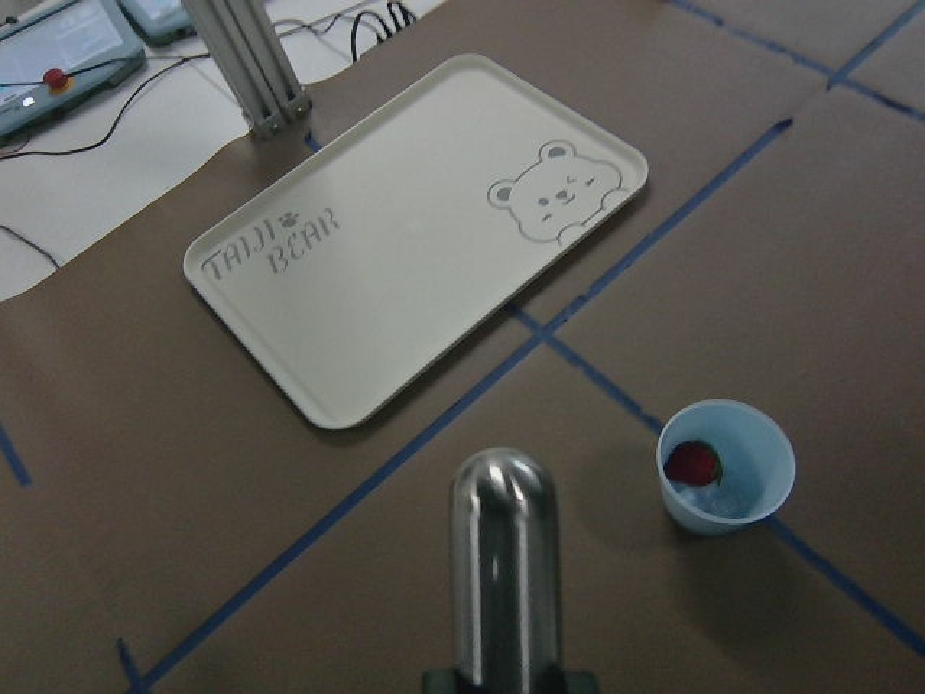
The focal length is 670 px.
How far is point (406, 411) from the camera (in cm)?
53.4
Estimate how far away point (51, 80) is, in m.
0.960
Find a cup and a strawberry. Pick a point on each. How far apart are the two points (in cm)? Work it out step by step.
Cup: pixel (753, 447), depth ≈ 43.9 cm
Strawberry: pixel (695, 466), depth ≈ 45.9 cm
Difference in the image plane ≈ 3.5 cm
Depth difference = 45.9 - 43.9 = 2.0 cm
Distance = sqrt(difference in the image plane^2 + depth difference^2) = sqrt(3.5^2 + 2.0^2) = 4.0 cm
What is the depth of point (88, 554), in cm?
51.9
